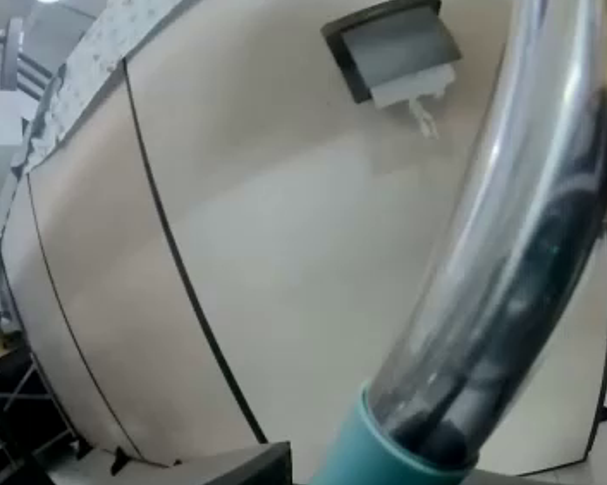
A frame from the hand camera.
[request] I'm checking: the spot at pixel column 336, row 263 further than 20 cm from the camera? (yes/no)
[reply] yes
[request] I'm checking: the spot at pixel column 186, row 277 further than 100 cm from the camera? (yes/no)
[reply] no
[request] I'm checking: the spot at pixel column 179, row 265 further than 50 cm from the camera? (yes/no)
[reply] yes
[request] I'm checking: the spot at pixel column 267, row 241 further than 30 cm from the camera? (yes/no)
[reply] yes
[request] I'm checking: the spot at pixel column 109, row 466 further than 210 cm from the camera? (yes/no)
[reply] no
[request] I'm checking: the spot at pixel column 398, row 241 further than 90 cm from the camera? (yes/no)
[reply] no
